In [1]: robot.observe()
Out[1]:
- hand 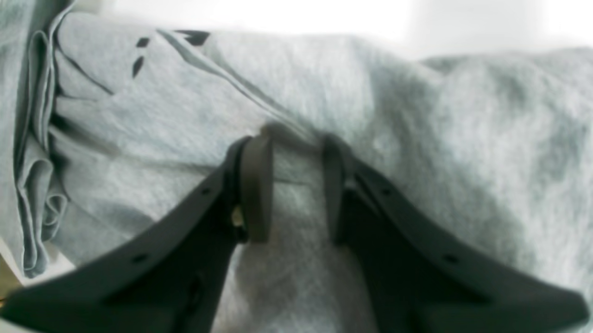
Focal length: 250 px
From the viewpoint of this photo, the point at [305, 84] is 11 cm away.
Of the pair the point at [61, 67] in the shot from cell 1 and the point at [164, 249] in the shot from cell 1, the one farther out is the point at [61, 67] in the shot from cell 1.
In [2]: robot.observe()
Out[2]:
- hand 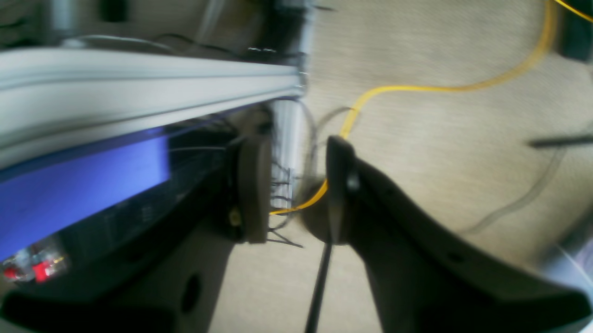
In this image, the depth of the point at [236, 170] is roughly 8 cm.
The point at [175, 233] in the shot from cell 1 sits 6 cm from the camera.
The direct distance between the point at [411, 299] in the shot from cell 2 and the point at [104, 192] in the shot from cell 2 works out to 19 cm.
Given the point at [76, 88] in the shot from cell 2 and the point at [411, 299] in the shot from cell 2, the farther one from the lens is the point at [76, 88] in the shot from cell 2.
